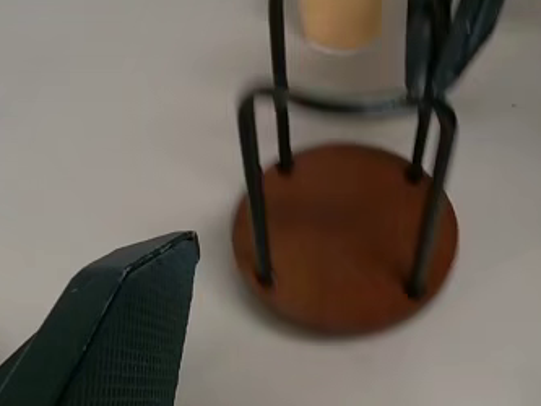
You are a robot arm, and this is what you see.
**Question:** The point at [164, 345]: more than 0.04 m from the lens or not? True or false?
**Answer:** True

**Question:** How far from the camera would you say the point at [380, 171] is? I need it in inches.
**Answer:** It's roughly 13.5 in from the lens.

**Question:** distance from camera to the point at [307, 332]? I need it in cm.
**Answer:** Its depth is about 28.9 cm.

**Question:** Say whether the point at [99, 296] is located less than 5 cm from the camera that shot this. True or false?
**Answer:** False

